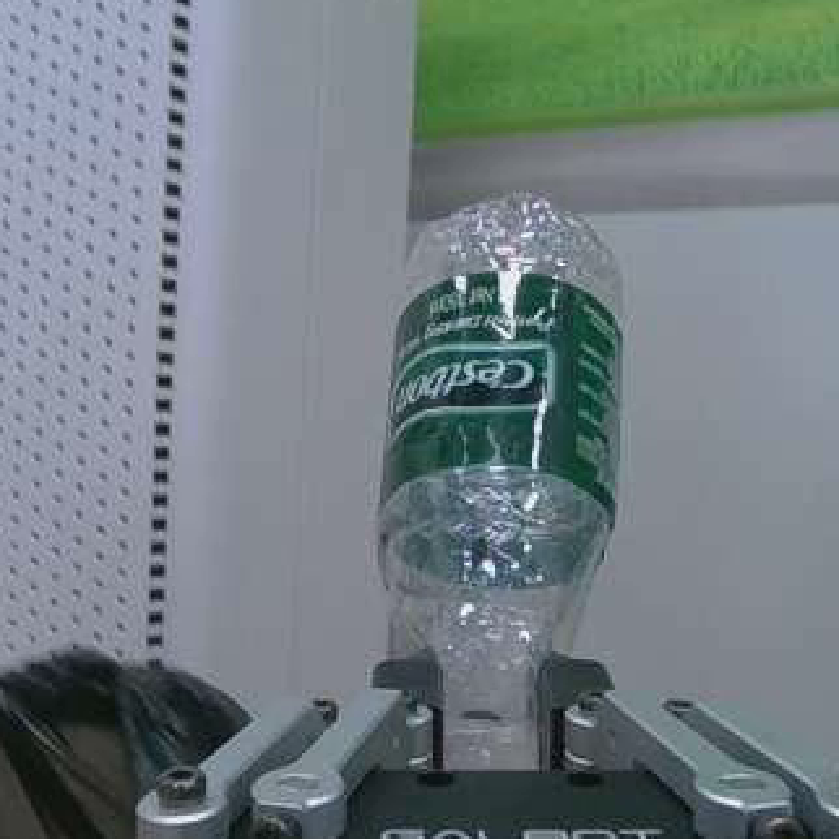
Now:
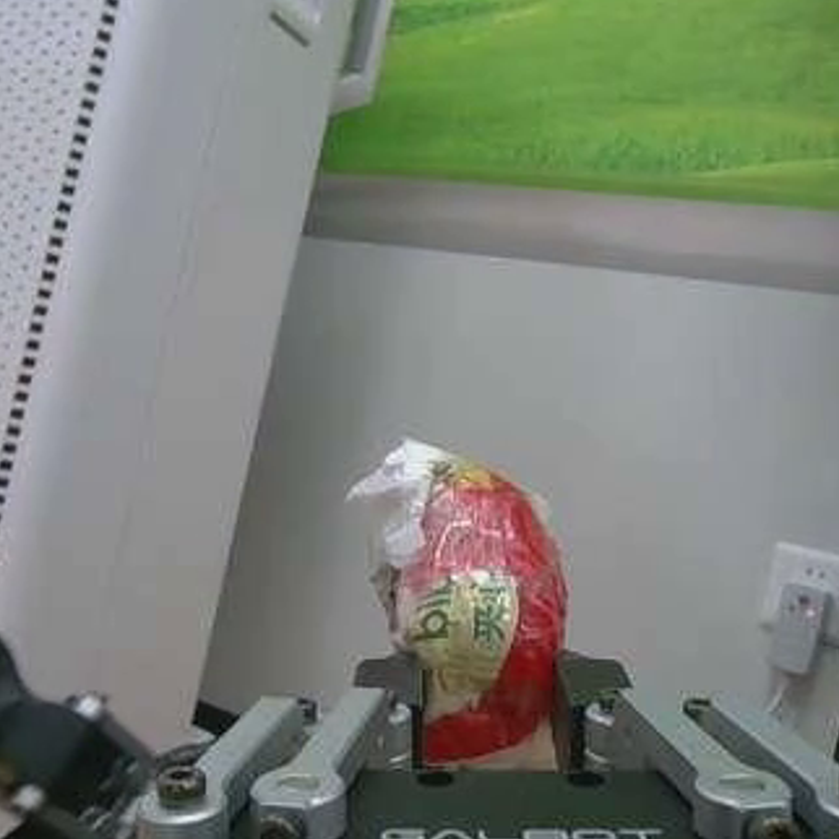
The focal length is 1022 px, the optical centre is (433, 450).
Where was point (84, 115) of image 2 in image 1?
[178, 111]
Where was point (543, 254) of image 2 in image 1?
[662, 201]
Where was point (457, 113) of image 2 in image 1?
[520, 51]
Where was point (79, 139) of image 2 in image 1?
[176, 143]
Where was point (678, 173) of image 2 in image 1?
[817, 80]
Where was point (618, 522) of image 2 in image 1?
[817, 499]
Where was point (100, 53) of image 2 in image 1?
[183, 23]
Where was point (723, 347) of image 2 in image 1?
out of view
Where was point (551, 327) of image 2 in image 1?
[688, 285]
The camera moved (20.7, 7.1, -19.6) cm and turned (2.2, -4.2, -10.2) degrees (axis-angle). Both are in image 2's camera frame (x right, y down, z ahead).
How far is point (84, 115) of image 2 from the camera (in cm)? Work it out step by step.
Same point in image 1: (178, 111)
Lens distortion: small
With the camera's turn undone = (178, 111) rotated by (-2.2, 4.2, 10.2) degrees = (317, 126)
Shift in x = 317 - 84 = 233 px
Pixels from centre = 317 - 433 = -116 px
Depth = (focal length · move right - pixels from centre · move ahead) / shift = (1022 · 20.7 - (-116) · (-19.6)) / 233 = (21155.4 - 2273.6) / 233 = 18881.8 / 233 = 81.0 cm
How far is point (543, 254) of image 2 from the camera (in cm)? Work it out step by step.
Same point in image 1: (662, 201)
Lens distortion: small
With the camera's turn undone = (662, 201) rotated by (-2.2, 4.2, 10.2) degrees = (778, 289)
Shift in x = 778 - 543 = 235 px
Pixels from centre = 778 - 433 = 345 px
Depth = (focal length · move right - pixels from centre · move ahead) / shift = (1022 · 20.7 - 345 · (-19.6)) / 235 = (21155.4 - (-6762)) / 235 = 27917.4 / 235 = 118.8 cm
